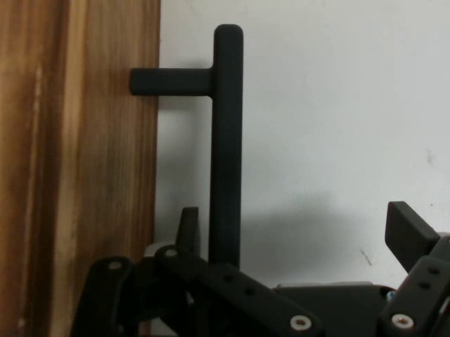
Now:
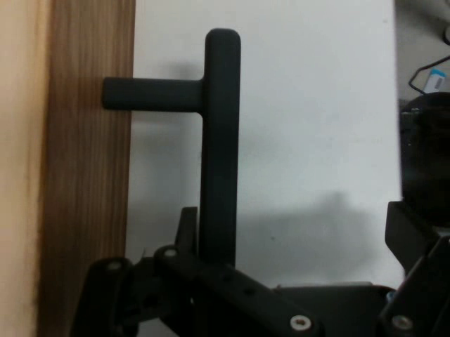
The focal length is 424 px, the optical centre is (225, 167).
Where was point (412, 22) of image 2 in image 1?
out of view
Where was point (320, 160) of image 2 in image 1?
out of view
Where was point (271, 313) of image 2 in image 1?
on the gripper
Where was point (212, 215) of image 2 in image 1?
moved
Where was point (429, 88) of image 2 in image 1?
out of view
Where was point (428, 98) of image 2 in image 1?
out of view
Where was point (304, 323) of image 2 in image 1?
on the gripper
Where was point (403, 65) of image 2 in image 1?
out of view
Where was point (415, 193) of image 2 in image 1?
out of view
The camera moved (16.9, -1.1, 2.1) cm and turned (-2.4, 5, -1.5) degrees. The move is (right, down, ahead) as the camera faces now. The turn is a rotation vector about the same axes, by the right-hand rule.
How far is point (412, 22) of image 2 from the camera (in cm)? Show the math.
Match in image 1: out of view, so can't triangulate
Depth by eye ≈ 78.5 cm
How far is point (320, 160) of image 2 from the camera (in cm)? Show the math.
Match in image 1: out of view, so can't triangulate
Depth by eye ≈ 23.8 cm
